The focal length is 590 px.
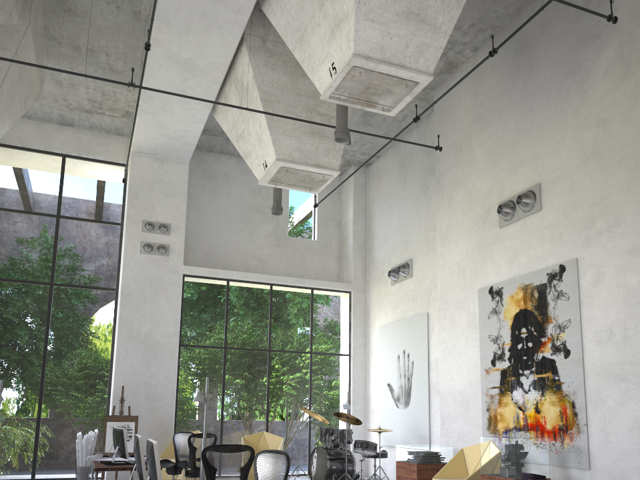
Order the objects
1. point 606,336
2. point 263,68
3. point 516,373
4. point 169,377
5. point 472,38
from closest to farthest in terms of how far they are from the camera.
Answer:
point 606,336, point 516,373, point 263,68, point 472,38, point 169,377

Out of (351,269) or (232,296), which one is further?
(232,296)

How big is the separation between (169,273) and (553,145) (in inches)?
357

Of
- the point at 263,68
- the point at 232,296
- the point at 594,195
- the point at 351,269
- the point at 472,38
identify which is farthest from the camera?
the point at 232,296

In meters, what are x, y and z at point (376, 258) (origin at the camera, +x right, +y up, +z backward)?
(1.53, -0.51, -15.87)

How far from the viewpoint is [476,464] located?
918 centimetres

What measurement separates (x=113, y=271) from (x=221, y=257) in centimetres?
1901

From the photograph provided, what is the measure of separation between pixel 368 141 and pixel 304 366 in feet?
65.0

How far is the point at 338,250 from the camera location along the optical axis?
55.9 ft

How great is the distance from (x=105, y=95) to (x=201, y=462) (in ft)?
28.4

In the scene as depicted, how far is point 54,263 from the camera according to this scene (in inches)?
556

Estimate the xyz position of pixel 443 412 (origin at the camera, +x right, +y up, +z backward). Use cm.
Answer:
(242, -338, -1115)

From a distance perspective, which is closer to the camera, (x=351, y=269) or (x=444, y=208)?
(x=444, y=208)

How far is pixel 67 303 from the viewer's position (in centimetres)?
2814

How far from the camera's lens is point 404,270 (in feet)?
46.2

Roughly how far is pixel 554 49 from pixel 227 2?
17.2 ft

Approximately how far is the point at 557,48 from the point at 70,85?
9949 millimetres

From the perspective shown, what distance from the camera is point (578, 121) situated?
29.8ft

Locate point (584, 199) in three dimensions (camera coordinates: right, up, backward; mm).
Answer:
(3869, 576, -8691)

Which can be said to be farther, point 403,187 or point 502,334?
point 403,187

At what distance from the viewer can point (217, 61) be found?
11.1 meters

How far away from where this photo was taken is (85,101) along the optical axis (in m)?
14.1

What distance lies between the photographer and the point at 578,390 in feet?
26.7
